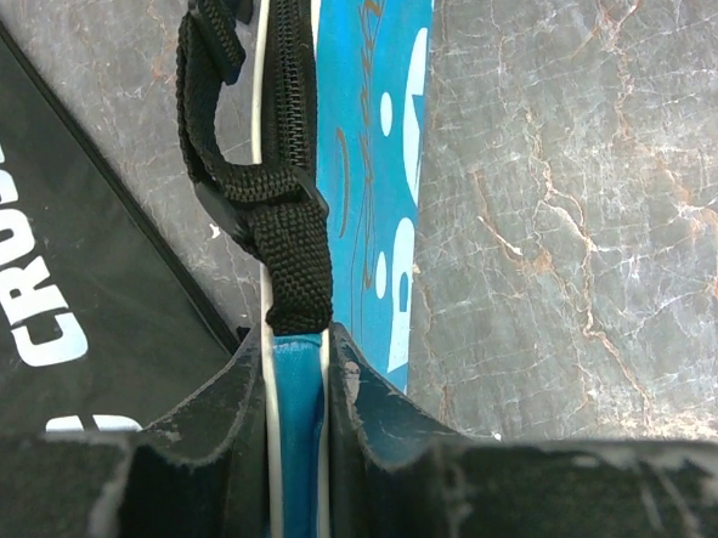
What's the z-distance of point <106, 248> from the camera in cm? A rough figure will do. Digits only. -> 36
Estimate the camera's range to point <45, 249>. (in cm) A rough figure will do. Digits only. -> 35
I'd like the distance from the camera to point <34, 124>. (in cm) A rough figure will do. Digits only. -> 39
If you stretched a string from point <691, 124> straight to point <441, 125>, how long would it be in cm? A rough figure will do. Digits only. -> 13
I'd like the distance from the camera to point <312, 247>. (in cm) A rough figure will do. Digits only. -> 10
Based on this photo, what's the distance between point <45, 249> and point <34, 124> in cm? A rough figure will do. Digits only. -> 11
